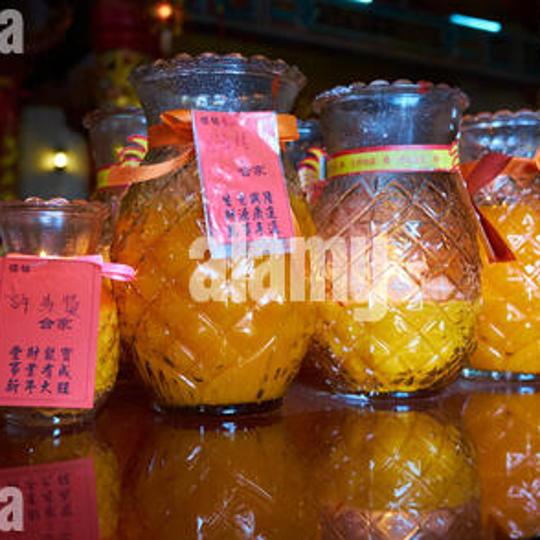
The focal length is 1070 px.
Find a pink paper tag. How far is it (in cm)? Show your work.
Location: (41, 333)
Opposite edges: (28, 405), (56, 259)
Apparent span = sqrt((56 - 28)^2 + (405 - 259)^2) = 149 px
Actual span: about 8.9 cm
Distance from the camera = focal length * actual span / apparent span = 1070 * 8.9 / 149 = 63.9 cm
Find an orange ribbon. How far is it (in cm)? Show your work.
Location: (180, 138)
Opposite edges: (111, 169), (292, 116)
Apparent span = sqrt((292 - 111)^2 + (169 - 116)^2) = 189 px
Actual span: about 11.7 cm
Distance from the camera = focal length * actual span / apparent span = 1070 * 11.7 / 189 = 66.2 cm
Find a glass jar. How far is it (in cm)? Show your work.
Location: (168, 270)
Opposite edges: (201, 57), (208, 410)
Apparent span = sqrt((208 - 201)^2 + (410 - 57)^2) = 353 px
Actual span: about 21.9 cm
Distance from the camera = focal length * actual span / apparent span = 1070 * 21.9 / 353 = 66.4 cm
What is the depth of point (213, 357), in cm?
65.5
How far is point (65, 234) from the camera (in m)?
0.657
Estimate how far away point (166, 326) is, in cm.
65.9
